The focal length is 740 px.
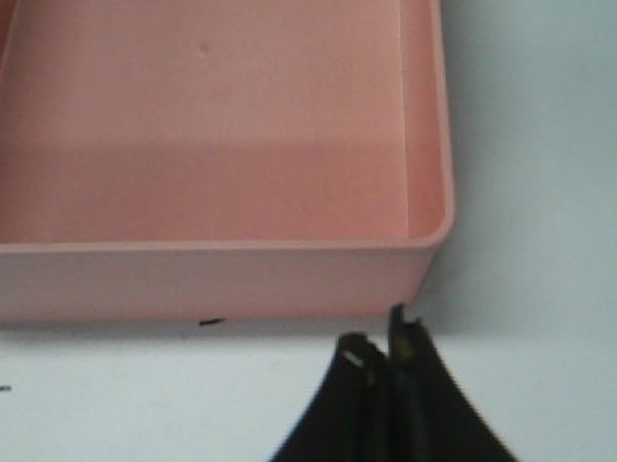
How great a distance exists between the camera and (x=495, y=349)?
0.34m

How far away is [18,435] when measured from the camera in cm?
34.1

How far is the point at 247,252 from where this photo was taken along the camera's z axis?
10.21 inches

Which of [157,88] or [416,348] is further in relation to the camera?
[157,88]

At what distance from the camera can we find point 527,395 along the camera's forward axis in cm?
33.1

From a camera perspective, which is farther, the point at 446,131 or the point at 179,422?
the point at 179,422

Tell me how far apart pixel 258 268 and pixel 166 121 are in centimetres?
15.1

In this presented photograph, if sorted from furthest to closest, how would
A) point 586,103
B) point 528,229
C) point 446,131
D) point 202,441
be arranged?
point 586,103 > point 528,229 > point 202,441 > point 446,131

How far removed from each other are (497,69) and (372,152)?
9.1 cm

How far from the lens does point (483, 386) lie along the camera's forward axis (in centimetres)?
33.4

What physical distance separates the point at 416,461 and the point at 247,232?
0.956ft

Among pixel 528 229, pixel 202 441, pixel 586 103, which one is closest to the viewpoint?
pixel 202 441

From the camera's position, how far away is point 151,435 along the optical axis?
0.34m

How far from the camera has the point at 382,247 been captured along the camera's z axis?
10.05 inches

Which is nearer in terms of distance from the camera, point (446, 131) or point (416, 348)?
point (416, 348)

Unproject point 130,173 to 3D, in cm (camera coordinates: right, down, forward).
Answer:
(-9.0, -2.9, 38.5)

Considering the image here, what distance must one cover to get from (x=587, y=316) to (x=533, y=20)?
0.587 ft

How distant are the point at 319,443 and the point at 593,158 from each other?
33.6 cm

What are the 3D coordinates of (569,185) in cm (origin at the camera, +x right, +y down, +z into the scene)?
(13.4, -2.3, 37.2)

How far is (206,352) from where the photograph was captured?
35.0 centimetres

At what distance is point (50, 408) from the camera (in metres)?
0.34

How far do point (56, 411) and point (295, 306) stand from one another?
0.12 metres

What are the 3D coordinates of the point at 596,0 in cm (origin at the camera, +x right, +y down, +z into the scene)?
(17.0, -13.6, 42.1)
